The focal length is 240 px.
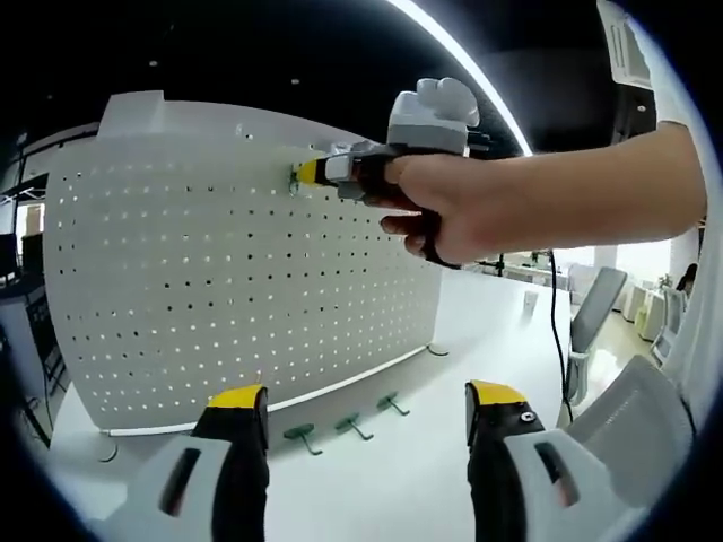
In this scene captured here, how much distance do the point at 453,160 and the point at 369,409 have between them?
1.151 ft

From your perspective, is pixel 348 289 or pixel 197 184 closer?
pixel 197 184

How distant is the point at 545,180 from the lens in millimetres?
101

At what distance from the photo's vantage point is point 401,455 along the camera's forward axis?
24.0 centimetres

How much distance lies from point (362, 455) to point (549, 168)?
0.341 m

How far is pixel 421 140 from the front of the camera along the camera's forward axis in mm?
160

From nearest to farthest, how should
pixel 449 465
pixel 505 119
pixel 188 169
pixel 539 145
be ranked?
pixel 188 169 → pixel 449 465 → pixel 505 119 → pixel 539 145

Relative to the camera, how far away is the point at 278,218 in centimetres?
27.2

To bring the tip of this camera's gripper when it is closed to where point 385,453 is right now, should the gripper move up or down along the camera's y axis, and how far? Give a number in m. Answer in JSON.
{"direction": "down", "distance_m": 0.176}

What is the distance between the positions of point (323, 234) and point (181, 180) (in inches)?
7.89

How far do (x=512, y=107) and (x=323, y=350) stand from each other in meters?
3.553

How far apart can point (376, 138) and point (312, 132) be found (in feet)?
3.508

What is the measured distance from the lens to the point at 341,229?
13.27 inches

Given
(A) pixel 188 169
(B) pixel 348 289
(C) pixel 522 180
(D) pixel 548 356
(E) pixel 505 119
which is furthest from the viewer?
(E) pixel 505 119

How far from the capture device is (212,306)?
23.5 cm

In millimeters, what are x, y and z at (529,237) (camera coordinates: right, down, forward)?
(99, -23, 117)

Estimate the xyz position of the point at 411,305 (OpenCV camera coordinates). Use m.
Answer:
(0.097, 0.060, 0.485)

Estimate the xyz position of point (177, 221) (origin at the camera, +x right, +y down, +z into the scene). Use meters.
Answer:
(-0.198, -0.058, 0.192)

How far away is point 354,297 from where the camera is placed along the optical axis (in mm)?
375

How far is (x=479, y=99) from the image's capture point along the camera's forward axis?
2.158 meters

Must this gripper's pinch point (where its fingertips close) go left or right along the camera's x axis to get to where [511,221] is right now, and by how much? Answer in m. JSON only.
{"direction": "right", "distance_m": 0.088}

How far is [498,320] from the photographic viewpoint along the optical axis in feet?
2.503

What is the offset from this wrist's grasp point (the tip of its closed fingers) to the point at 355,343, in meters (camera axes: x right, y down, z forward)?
(-0.013, 0.065, 0.272)

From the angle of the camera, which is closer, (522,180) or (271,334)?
(522,180)

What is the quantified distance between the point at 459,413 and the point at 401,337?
8.07 inches

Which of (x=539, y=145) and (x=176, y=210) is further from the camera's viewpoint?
(x=539, y=145)

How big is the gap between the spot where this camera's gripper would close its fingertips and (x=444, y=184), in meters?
0.121
